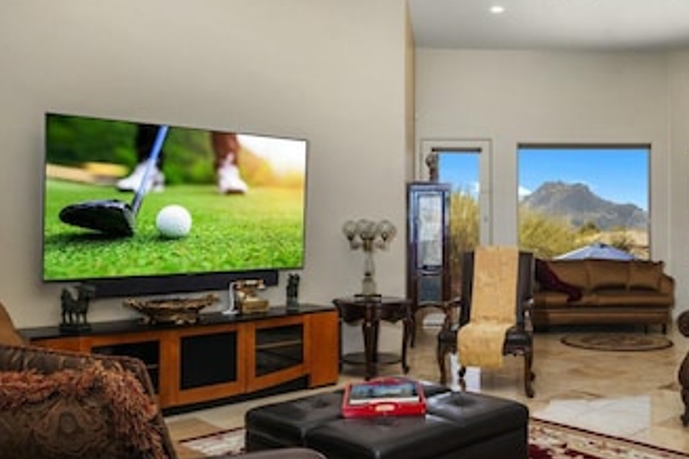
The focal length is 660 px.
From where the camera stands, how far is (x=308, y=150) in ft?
17.2

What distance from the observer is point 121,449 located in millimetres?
1346

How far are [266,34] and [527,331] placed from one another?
2.90 meters

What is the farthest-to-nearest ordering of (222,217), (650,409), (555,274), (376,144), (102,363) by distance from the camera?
(555,274)
(376,144)
(222,217)
(650,409)
(102,363)

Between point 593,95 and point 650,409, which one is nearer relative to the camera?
point 650,409

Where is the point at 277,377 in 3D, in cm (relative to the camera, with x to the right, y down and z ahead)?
(-42, 100, 459)

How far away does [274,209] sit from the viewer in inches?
194

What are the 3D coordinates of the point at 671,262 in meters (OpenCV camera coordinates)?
(3.97, 0.40, 7.42)

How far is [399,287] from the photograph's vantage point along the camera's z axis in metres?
5.72

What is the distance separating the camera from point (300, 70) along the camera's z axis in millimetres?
5234

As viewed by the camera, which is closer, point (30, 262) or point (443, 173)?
point (30, 262)

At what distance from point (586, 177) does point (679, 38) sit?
6.24ft

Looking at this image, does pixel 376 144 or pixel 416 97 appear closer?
pixel 376 144

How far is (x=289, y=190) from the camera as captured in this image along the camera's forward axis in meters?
5.00

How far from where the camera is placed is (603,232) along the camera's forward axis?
7691 mm

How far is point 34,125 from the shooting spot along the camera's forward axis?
165 inches

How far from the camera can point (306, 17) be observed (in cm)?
526

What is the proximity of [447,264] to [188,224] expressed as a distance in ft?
9.24

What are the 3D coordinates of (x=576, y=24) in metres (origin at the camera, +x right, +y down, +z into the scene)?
(2.45, -2.18, 6.64)

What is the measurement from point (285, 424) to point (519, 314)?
8.47ft

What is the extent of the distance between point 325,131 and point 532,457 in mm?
3151

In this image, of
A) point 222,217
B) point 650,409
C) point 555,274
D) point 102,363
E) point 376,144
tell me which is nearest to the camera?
point 102,363

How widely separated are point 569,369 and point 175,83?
362 centimetres
